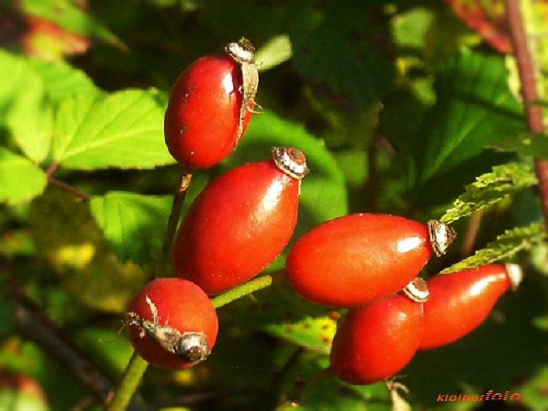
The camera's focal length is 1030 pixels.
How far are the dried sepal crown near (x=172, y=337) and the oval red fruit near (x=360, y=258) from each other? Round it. I'd say 1 inch.
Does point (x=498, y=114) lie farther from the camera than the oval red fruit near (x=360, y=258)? Yep.
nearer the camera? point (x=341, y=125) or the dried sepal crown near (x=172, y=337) That would be the dried sepal crown near (x=172, y=337).
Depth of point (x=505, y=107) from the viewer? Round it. Depth: 7 inches.
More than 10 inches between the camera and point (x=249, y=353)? Nope.
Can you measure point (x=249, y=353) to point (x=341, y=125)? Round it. Roughly 2 inches.
